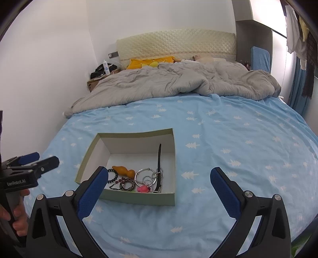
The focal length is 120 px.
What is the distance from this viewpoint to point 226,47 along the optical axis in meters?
1.196

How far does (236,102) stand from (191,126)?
1.088ft

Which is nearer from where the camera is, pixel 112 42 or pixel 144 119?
pixel 144 119

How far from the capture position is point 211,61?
1.132 meters

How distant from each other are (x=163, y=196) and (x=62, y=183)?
41.0cm

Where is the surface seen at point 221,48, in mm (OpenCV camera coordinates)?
(888, -1169, 1227)

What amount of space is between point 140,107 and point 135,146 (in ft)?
1.049

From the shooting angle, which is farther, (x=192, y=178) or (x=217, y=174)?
(x=192, y=178)

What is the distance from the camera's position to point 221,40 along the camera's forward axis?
3.798 feet

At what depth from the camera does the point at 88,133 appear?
540 mm

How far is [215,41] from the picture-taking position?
1184 mm

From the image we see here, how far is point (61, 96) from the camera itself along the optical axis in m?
1.021

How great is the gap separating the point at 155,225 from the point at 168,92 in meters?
0.632

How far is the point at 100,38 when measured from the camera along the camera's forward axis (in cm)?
132.9

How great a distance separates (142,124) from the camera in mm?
535

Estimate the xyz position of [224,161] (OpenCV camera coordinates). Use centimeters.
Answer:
(20.7, 8.9, 33.2)

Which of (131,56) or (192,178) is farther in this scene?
(131,56)

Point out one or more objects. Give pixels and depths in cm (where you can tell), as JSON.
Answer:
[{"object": "orange gourd pendant", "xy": [123, 171], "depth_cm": 34.4}, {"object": "pink charm", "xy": [143, 188], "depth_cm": 30.6}, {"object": "black strap", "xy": [159, 158], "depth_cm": 33.8}, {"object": "silver hoop", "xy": [143, 175]}, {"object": "open green cardboard box", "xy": [87, 156], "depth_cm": 29.8}]
